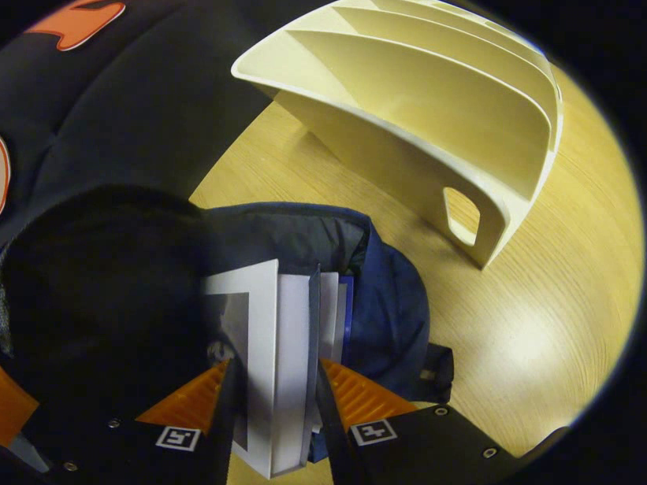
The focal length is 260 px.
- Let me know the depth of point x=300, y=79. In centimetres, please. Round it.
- Depth: 20 centimetres.
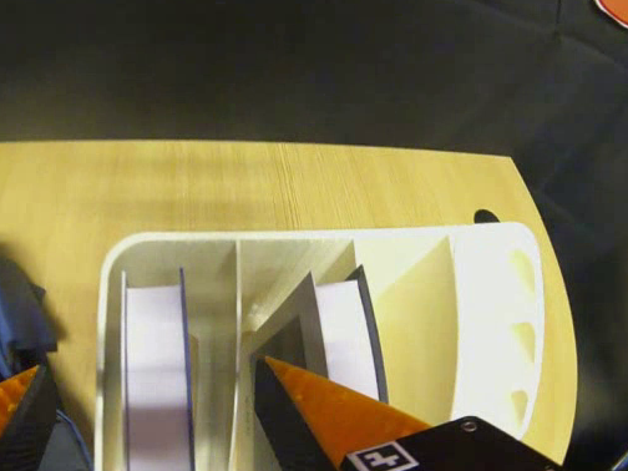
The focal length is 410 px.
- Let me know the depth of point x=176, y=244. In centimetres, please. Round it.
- Depth: 25 centimetres.
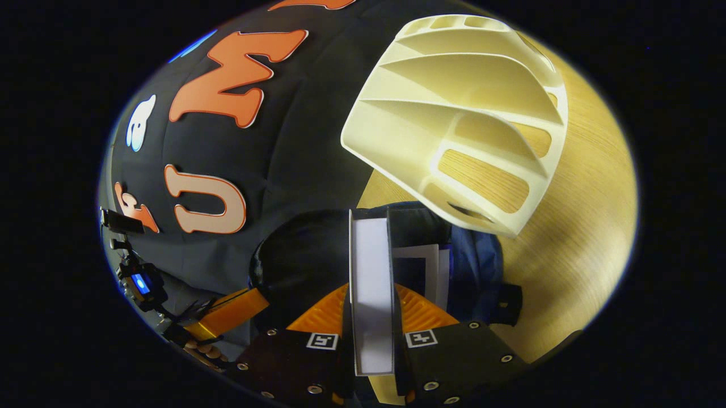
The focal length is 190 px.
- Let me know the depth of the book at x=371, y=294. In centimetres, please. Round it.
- Depth: 11 centimetres.
